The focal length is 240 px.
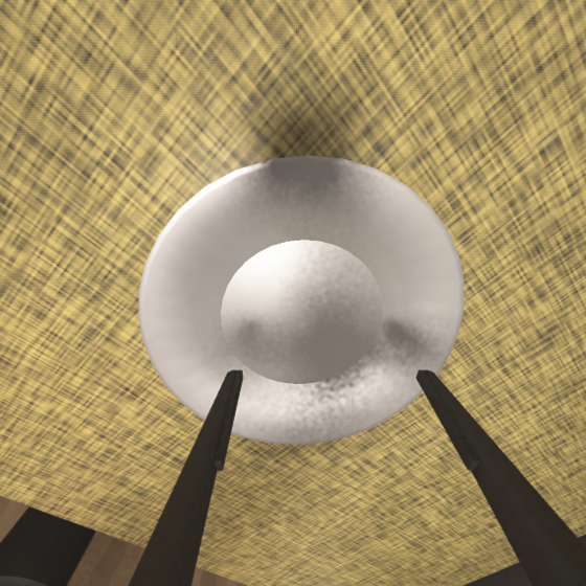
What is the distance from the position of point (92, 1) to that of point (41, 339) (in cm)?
18.8

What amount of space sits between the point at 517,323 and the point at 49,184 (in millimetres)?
312

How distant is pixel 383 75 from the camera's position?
0.118m

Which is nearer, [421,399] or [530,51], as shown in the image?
[530,51]

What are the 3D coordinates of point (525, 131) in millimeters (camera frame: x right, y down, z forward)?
(126, -88, 131)

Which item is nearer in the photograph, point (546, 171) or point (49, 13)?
point (49, 13)

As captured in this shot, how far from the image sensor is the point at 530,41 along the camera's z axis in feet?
0.381

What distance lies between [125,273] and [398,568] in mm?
484

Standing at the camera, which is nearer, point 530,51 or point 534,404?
point 530,51

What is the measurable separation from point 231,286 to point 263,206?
54 millimetres

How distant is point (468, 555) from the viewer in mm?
317

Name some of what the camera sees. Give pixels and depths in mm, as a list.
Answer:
- plate (301, 297): 158 mm

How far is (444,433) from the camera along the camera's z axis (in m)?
0.222

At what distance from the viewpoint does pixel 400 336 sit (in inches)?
6.57

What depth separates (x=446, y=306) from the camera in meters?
0.147

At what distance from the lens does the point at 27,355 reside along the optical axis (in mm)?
168

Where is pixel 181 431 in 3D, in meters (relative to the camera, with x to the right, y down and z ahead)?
(-0.094, 0.117, 0.204)

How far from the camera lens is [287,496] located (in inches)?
9.73
